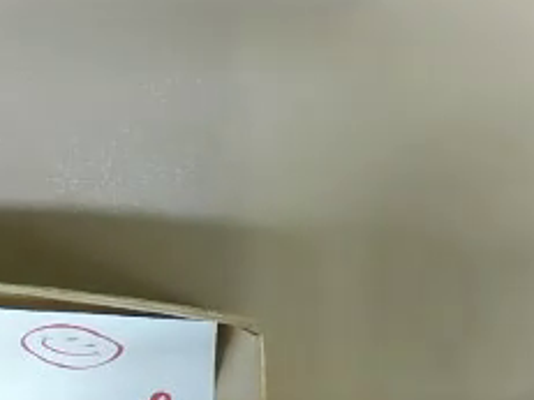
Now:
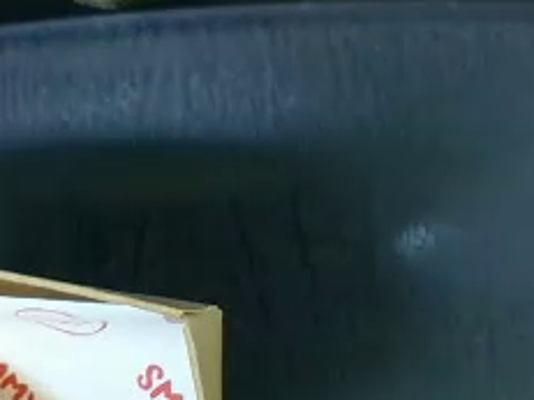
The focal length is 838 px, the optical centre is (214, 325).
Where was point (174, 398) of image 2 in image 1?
moved
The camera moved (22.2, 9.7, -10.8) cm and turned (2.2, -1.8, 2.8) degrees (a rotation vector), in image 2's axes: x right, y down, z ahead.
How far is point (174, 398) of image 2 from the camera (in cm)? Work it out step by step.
Same point in image 1: it moved, so can't triangulate
Depth by eye ~ 14.6 cm
